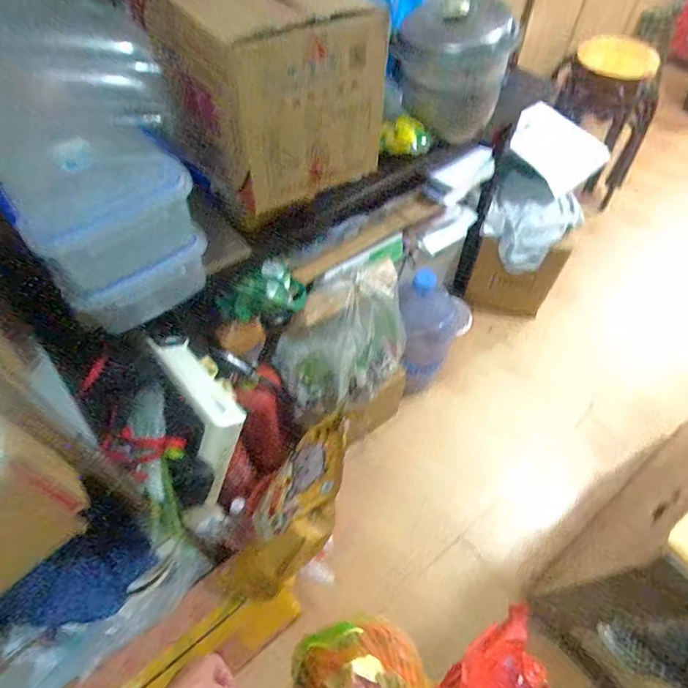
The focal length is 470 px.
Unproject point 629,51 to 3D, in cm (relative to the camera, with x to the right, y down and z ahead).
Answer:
(97.9, -100.4, 160.2)

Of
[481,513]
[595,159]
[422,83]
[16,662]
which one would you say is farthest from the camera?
[595,159]

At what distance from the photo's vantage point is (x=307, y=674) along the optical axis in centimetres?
60.9

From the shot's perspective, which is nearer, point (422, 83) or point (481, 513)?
point (422, 83)

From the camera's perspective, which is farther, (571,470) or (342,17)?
(571,470)

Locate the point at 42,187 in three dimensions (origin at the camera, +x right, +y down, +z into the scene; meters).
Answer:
(-0.349, -0.181, 0.539)

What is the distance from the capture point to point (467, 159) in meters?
1.172

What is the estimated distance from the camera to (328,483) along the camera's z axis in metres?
0.941

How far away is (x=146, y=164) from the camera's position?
32.79 inches

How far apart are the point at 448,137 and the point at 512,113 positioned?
0.739ft

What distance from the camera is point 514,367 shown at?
1639mm

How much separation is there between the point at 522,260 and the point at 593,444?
622mm

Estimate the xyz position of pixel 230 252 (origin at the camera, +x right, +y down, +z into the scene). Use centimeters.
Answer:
(-20.1, -16.2, 82.3)

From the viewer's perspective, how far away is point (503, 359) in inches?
64.96

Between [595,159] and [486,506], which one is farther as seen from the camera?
[595,159]

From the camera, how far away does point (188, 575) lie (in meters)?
1.115

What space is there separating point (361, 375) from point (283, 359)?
189mm

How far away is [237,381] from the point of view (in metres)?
1.053

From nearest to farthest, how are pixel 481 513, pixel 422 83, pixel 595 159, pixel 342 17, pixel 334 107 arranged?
pixel 342 17
pixel 334 107
pixel 422 83
pixel 481 513
pixel 595 159

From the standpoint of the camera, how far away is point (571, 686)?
3.535ft

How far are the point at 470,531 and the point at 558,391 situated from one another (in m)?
0.586

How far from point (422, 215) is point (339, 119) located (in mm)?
464

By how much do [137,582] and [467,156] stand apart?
1280 mm
